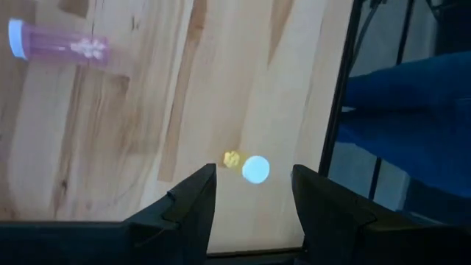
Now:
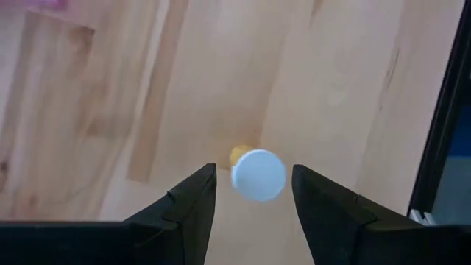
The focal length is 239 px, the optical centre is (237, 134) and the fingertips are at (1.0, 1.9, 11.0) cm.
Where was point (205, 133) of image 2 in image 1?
[207, 145]
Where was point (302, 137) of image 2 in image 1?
[264, 141]
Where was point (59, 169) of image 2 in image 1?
[108, 181]
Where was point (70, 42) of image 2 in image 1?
[111, 87]
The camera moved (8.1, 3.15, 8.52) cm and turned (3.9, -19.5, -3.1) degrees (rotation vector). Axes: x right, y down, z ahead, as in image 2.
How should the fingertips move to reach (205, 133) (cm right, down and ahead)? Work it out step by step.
In image 1: (207, 145)
Lens distortion: small
Without the rotation = (207, 145) rotated by (-3.9, 19.5, 3.1) degrees = (288, 162)
Disparity in x = 288 - 205 = 83 px
Pixels from centre = 288 - 237 = 51 px
Depth = (focal length * move right - pixels from centre * move ahead) / disparity = (239 * 8.1 - 51 * 8.52) / 83 = (1935.9 - 434.52) / 83 = 1501.38 / 83 = 18.1 cm
Right of the camera = (x - centre x) * depth / focal length = (205 - 237) * 18.1 / 239 = -2.4 cm
Down from the camera = (y - centre y) * depth / focal length = (133 - 134) * 18.1 / 239 = -0.1 cm
From the fingertips = (right, down, depth) - fingertips = (-2.4, -0.1, 18.1) - (1.0, 1.9, 11.0) = (-3.4, -2.0, 7.1) cm
Between the fingers? no
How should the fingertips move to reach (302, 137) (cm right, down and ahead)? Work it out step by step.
In image 1: (264, 141)
Lens distortion: small
Without the rotation = (264, 141) rotated by (-3.9, 19.5, 3.1) degrees = (353, 163)
Disparity in x = 353 - 302 = 51 px
Pixels from centre = 353 - 237 = 116 px
Depth = (focal length * move right - pixels from centre * move ahead) / disparity = (239 * 8.1 - 116 * 8.52) / 51 = (1935.9 - 988.32) / 51 = 947.58 / 51 = 18.6 cm
Right of the camera = (x - centre x) * depth / focal length = (302 - 237) * 18.6 / 239 = 5.1 cm
Down from the camera = (y - centre y) * depth / focal length = (137 - 134) * 18.6 / 239 = 0.2 cm
From the fingertips = (right, down, depth) - fingertips = (5.1, 0.2, 18.6) - (1.0, 1.9, 11.0) = (4.1, -1.7, 7.6) cm
Between the fingers? no
